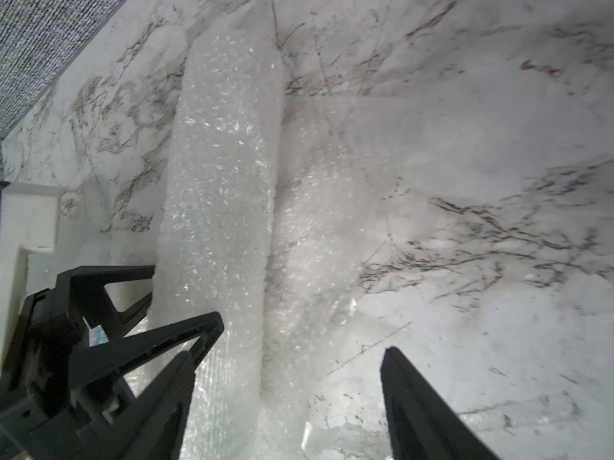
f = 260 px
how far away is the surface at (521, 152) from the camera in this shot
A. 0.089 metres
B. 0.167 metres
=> B
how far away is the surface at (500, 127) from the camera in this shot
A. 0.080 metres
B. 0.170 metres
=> B
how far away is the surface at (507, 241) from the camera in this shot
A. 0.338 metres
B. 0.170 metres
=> B
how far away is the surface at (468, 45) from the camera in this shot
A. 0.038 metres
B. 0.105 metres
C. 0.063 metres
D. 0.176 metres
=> D
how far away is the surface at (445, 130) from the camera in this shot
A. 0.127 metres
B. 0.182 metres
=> B
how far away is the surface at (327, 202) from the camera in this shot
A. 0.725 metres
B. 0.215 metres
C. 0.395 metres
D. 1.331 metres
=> B
